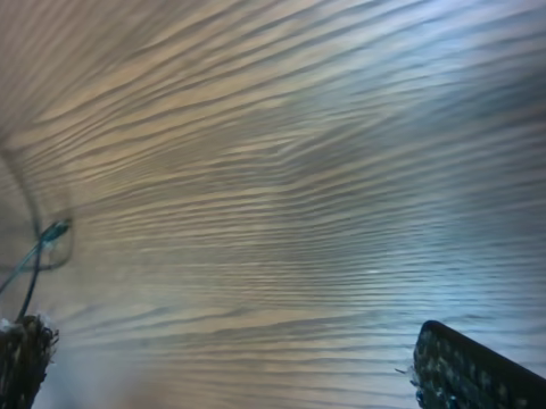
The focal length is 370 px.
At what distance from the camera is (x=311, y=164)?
0.17 meters

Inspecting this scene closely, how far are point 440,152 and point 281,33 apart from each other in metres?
0.08

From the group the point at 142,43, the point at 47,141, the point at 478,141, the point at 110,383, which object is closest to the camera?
the point at 478,141

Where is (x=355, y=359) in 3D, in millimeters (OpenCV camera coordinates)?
(44, 83, 202)

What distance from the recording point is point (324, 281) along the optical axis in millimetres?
193

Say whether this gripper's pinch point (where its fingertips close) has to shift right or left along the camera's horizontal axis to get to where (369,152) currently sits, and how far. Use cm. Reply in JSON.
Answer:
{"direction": "right", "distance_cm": 4.9}

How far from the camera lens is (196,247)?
0.23 meters

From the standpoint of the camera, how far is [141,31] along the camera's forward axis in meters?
0.19

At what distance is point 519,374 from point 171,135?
18.4 cm

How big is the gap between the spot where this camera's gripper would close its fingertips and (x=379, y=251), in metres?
0.10

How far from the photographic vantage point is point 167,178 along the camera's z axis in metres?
0.22

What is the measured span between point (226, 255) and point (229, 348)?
0.07m

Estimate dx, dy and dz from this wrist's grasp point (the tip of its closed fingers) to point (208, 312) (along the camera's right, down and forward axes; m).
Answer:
(-0.035, 0.039, 0.153)

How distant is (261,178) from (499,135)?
3.97 inches

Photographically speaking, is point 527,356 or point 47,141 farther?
point 47,141

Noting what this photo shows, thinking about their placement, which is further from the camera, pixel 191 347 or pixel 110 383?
pixel 110 383

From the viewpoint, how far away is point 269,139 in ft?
0.58

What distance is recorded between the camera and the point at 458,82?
13.5 cm

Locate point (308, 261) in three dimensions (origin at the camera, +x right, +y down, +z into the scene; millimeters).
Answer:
(18, 30, 193)

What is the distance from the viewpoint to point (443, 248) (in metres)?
0.16

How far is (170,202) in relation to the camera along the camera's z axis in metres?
0.23

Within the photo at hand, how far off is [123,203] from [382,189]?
174 mm

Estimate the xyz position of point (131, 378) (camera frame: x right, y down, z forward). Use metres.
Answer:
(-0.135, 0.167, 0.340)

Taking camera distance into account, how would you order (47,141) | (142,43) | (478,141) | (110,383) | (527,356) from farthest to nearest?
(110,383)
(47,141)
(142,43)
(527,356)
(478,141)

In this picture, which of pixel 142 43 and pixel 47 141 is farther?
pixel 47 141

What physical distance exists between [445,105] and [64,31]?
21.9 cm

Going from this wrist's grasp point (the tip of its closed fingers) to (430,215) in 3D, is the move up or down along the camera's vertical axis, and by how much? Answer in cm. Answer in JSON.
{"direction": "up", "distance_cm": 3.0}
